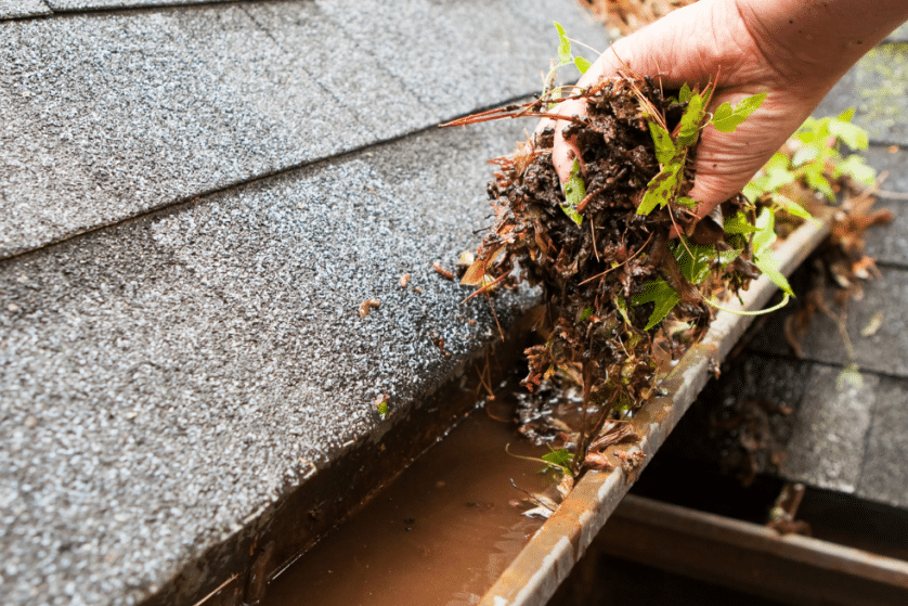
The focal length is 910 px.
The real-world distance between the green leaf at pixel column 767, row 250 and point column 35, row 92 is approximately 37 cm.
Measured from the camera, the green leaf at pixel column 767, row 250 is 48 cm away.
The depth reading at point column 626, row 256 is 40 cm.
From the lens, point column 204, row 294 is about 36 cm away.
